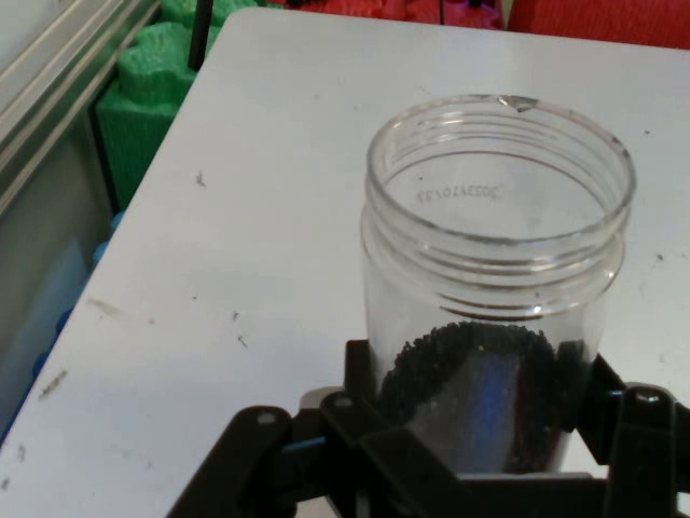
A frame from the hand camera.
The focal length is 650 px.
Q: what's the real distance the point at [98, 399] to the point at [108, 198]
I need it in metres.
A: About 0.640 metres.
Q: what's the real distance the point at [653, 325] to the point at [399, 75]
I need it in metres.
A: About 0.325 metres.
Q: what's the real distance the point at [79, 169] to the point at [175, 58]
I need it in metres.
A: About 0.220 metres.
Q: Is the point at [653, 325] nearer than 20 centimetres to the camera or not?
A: Nope.
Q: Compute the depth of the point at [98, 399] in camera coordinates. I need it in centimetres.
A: About 33.3 centimetres.
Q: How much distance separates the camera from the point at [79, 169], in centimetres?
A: About 82.7 centimetres.
